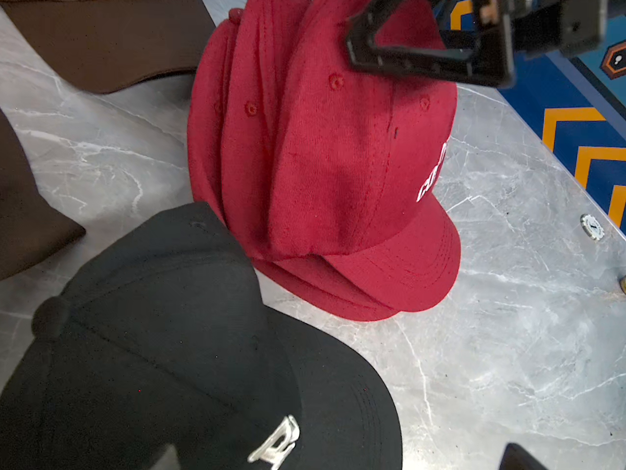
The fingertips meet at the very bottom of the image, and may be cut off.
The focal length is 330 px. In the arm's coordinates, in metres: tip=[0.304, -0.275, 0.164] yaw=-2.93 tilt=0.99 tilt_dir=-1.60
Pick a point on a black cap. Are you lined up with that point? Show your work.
Black cap: pixel (162, 359)
Going straight down, the gripper lands at: (280, 460)
Error right in the image: about -0.059 m
Error up in the image: about 0.033 m
Image right, in the arm's axes = (cos(yaw), sin(yaw)) = (cos(-2.93), sin(-2.93)) = (-0.978, -0.210)
Image up, in the arm's axes = (-sin(yaw), cos(yaw)) = (0.210, -0.978)
Move = error right * image right + error up * image up = -0.059 * (-0.978, -0.210) + 0.033 * (0.210, -0.978) = (0.065, -0.020) m
Target = tip + move = (0.304, -0.275) + (0.065, -0.020) = (0.369, -0.295) m
Distance to move = sqrt(0.065^2 + (-0.020)^2) = 0.068 m
Lined up (within 0.02 m)? 0.068 >= 0.02, so no
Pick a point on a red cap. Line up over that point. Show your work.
Red cap: pixel (364, 128)
Going straight down, the gripper lands at: (280, 460)
Error right in the image: about 0.015 m
Error up in the image: about 0.145 m
Image right, in the arm's axes = (cos(yaw), sin(yaw)) = (cos(-2.93), sin(-2.93)) = (-0.978, -0.210)
Image up, in the arm's axes = (-sin(yaw), cos(yaw)) = (0.210, -0.978)
Move = error right * image right + error up * image up = 0.015 * (-0.978, -0.210) + 0.145 * (0.210, -0.978) = (0.016, -0.145) m
Target = tip + move = (0.304, -0.275) + (0.016, -0.145) = (0.320, -0.420) m
Distance to move = sqrt(0.016^2 + (-0.145)^2) = 0.146 m
Lined up already (within 0.02 m)? 0.146 >= 0.02, so no
